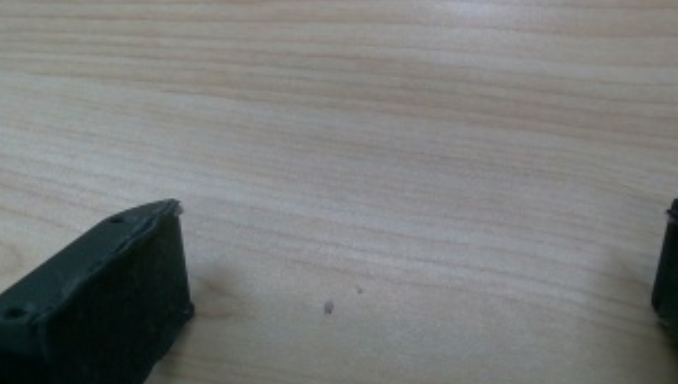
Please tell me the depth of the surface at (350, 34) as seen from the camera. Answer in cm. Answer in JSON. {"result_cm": 15.3}
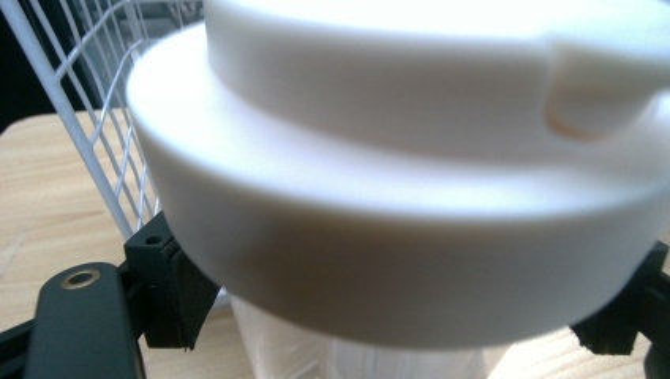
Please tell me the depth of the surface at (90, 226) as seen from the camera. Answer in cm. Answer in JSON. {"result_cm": 25.7}
